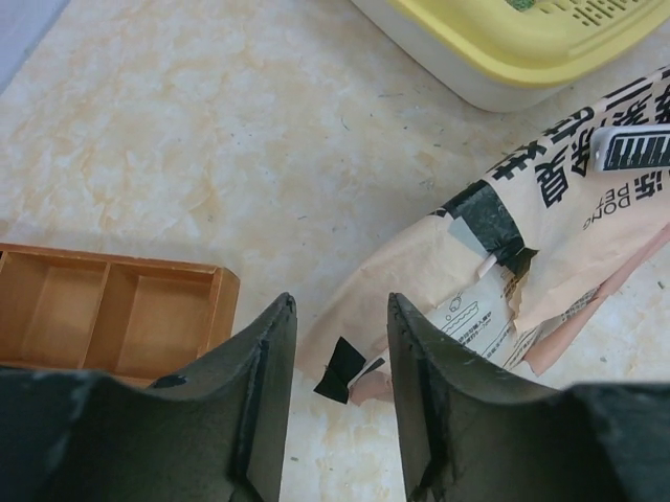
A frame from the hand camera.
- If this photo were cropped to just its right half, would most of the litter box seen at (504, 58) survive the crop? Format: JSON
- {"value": "yes"}
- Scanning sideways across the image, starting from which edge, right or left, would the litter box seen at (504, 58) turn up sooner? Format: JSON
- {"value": "right"}
